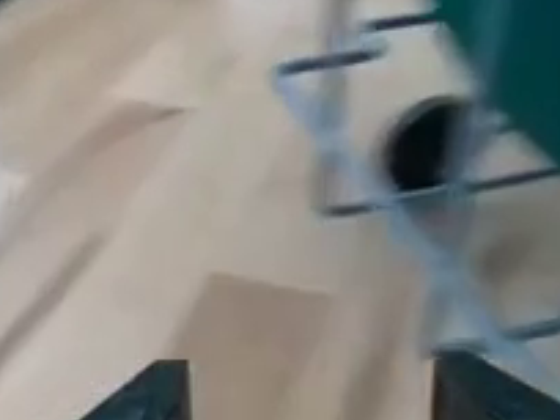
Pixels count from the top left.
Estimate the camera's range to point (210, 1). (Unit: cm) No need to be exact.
about 51 cm
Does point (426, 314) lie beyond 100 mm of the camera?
yep
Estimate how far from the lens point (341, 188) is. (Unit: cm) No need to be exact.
about 37 cm
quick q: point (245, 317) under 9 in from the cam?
nope
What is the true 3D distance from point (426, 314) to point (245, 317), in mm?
about 62 mm
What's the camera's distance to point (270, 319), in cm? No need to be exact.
about 30 cm
